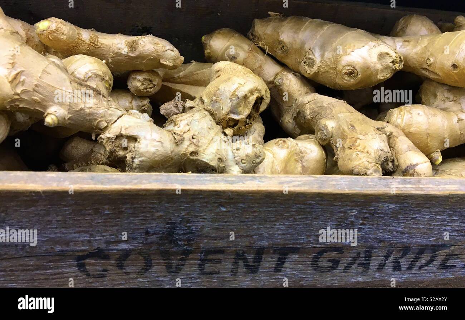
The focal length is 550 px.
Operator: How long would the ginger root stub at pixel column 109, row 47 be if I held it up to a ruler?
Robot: approximately 107 millimeters
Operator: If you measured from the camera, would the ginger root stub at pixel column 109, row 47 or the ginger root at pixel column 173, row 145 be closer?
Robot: the ginger root
